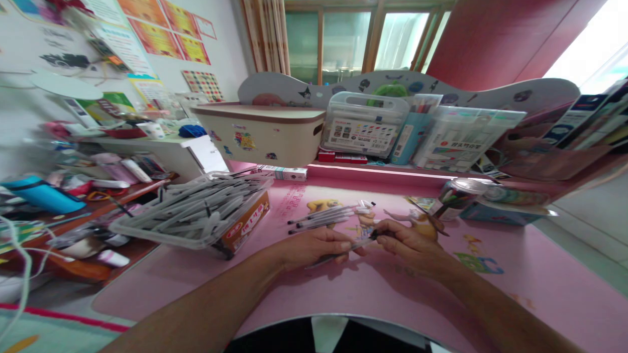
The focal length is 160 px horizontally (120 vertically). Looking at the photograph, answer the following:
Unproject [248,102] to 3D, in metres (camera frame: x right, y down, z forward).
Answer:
(-0.171, -0.257, 0.418)

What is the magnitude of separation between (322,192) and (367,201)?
0.135 m

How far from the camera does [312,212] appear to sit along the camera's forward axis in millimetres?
403

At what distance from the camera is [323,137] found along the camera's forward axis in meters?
0.363

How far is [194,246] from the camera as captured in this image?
21.9cm

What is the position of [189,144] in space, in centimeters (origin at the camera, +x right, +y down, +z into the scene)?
(-57.3, -20.0, 76.8)

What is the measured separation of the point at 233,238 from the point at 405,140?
16.23 inches

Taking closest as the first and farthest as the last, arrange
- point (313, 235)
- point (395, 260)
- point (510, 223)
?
1. point (313, 235)
2. point (395, 260)
3. point (510, 223)

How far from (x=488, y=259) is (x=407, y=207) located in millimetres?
184

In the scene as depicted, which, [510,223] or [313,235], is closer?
[313,235]

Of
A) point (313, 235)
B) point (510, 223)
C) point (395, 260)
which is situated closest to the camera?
point (313, 235)

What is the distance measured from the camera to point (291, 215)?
394 mm

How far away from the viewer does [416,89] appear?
31.1 centimetres

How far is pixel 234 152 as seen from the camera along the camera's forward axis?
338 millimetres

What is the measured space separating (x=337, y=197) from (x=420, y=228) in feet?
0.731

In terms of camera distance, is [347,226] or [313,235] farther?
[347,226]

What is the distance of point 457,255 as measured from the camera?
29.1 centimetres

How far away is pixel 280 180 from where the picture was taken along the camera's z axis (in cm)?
54.7

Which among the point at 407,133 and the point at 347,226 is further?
the point at 347,226

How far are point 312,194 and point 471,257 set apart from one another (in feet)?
1.276

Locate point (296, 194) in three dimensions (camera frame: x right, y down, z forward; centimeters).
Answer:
(-5.0, 7.0, 47.4)

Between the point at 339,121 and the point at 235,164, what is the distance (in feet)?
1.043

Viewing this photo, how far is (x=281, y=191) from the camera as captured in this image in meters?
0.492
